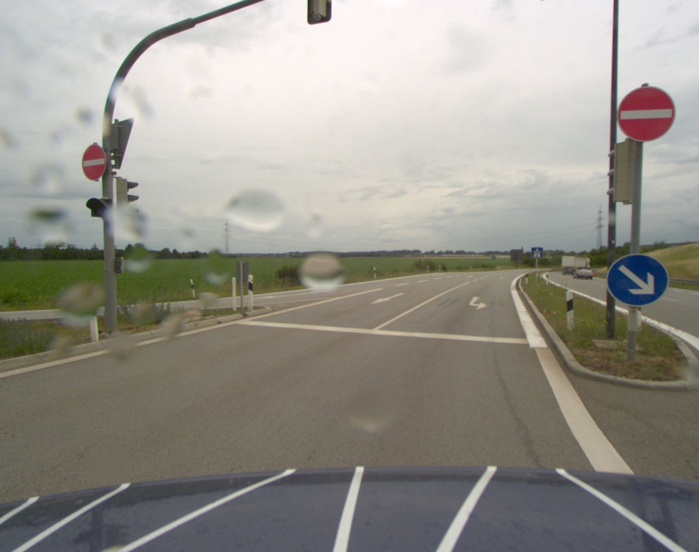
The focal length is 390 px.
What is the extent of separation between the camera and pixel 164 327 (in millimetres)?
10045

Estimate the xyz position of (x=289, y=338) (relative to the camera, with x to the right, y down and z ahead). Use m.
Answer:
(-1.32, 1.41, 8.85)

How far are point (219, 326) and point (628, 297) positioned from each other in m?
8.78

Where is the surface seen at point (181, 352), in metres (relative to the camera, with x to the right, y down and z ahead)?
(-3.18, 1.46, 7.56)

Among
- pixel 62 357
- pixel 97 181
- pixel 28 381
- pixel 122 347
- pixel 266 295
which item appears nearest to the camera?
pixel 28 381

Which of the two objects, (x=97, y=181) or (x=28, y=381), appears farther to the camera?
(x=97, y=181)

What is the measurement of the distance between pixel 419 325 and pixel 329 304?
17.4 ft

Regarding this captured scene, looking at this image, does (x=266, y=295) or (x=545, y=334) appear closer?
(x=545, y=334)

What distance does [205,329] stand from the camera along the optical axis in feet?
31.9

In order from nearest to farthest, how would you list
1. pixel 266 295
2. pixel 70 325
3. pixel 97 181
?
pixel 97 181, pixel 70 325, pixel 266 295

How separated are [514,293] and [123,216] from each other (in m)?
19.1

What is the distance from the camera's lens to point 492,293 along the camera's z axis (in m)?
21.2

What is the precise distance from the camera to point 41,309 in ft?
54.8

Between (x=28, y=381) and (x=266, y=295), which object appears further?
(x=266, y=295)

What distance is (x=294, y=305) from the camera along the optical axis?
1495cm

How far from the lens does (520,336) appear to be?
894 cm

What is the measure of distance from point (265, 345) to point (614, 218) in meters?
7.37

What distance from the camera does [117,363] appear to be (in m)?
6.84

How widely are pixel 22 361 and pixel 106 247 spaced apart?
9.21 ft

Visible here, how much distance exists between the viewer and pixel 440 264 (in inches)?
2571

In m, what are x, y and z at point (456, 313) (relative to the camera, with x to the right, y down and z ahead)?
(3.60, 1.24, 12.87)

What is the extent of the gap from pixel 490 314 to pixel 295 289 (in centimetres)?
1317

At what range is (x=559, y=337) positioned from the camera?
8.12 meters
